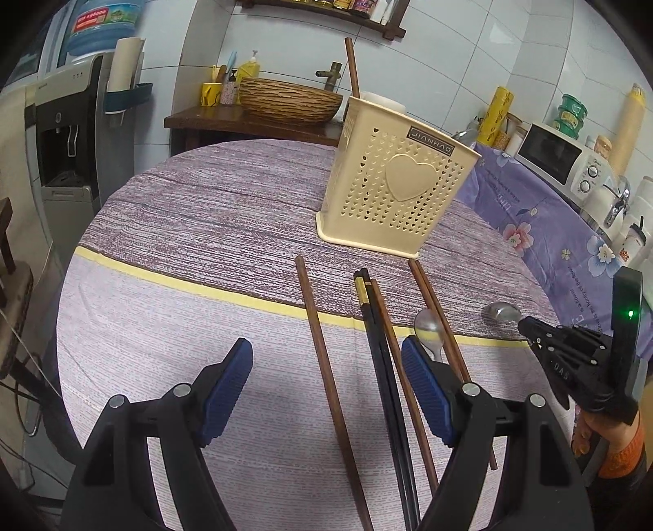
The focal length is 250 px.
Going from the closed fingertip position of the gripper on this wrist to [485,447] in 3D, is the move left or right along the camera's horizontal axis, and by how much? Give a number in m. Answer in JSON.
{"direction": "right", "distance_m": 0.043}

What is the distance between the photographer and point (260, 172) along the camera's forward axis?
1.176 feet

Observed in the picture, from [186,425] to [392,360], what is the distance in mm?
157

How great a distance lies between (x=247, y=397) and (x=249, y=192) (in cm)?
25.5

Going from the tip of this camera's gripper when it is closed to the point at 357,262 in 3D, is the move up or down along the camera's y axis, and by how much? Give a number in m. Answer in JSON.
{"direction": "up", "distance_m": 0.048}

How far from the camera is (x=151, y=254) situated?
18.6 cm

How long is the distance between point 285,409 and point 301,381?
2.3cm

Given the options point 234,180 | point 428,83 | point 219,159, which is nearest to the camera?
point 234,180

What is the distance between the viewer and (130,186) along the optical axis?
0.247m

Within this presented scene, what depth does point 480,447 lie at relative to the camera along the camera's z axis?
4.5 cm

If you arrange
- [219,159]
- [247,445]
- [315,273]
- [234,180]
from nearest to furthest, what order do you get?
[247,445] → [315,273] → [234,180] → [219,159]

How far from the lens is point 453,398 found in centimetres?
6.8

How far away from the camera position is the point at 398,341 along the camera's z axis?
0.201 meters

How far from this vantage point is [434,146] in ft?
0.650

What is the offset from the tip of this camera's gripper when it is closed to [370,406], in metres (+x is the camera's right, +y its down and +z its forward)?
(0.030, 0.055, 0.022)

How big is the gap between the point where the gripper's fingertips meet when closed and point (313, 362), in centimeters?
4.5

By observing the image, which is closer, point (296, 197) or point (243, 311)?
point (243, 311)

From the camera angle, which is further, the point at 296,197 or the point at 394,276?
the point at 296,197

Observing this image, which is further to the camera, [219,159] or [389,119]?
[219,159]

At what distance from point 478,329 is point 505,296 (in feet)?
0.412

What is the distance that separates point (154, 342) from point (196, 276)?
0.069 metres

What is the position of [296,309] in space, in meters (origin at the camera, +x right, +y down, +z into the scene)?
(-0.024, 0.028, 0.196)

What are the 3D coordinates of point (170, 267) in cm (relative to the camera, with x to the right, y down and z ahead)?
(-13.4, -0.6, 18.4)

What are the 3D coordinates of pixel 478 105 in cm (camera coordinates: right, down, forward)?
(83.4, -93.4, 95.8)

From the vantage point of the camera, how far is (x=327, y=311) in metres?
0.204

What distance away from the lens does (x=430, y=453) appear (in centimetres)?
13.2

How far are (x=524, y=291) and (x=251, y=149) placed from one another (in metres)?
0.572
